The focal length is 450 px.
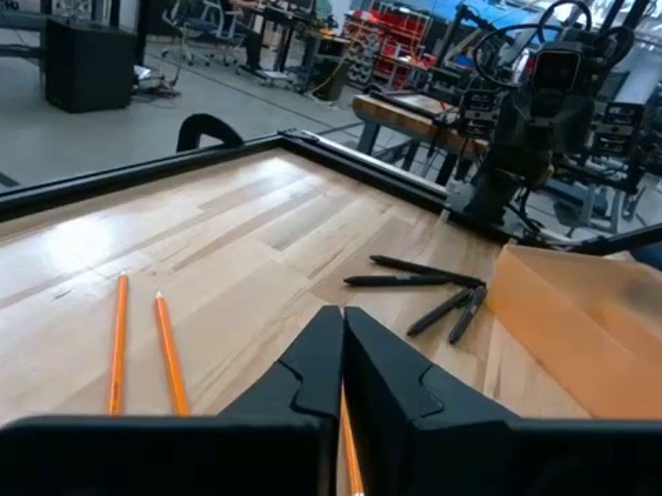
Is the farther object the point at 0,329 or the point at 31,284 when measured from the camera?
the point at 31,284

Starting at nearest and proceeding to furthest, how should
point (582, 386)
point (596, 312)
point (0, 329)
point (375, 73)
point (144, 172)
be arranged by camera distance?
point (0, 329)
point (582, 386)
point (144, 172)
point (596, 312)
point (375, 73)

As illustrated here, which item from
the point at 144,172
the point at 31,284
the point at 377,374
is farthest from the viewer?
the point at 144,172

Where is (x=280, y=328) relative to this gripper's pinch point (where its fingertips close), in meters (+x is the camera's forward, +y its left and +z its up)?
(0.229, 0.043, -0.041)

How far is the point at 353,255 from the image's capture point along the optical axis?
489 mm

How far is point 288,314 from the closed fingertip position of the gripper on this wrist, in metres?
0.25

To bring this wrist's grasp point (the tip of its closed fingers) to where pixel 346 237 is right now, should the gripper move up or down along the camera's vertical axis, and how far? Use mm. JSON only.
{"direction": "up", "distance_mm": 32}

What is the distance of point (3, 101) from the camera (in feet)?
8.99

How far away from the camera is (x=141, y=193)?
18.20 inches

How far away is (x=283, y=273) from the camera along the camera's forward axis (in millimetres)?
411

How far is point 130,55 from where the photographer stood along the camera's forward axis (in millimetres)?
3204

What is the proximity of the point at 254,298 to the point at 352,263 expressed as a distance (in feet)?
0.46

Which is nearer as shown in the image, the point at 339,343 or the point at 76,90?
the point at 339,343

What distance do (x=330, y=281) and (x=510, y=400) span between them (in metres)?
0.18

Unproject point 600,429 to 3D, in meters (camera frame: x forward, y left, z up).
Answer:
(0.036, -0.021, -0.014)

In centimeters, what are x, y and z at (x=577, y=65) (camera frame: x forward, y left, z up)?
(50.1, -26.9, 20.0)

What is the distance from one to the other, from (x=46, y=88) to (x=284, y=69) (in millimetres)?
2511

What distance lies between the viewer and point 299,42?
478.2 centimetres

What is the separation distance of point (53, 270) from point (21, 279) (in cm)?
2.2

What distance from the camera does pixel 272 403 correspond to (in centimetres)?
6.1

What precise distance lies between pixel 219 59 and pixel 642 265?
17.341ft

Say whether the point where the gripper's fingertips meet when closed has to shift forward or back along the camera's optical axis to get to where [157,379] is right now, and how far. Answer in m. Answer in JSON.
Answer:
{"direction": "forward", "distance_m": 0.154}

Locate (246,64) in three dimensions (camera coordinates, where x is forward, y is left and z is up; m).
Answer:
(4.804, 0.925, 1.995)

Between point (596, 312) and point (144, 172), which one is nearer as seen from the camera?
point (144, 172)

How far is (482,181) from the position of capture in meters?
0.69

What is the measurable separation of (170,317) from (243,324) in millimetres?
53

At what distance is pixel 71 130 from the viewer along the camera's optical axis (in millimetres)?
2629
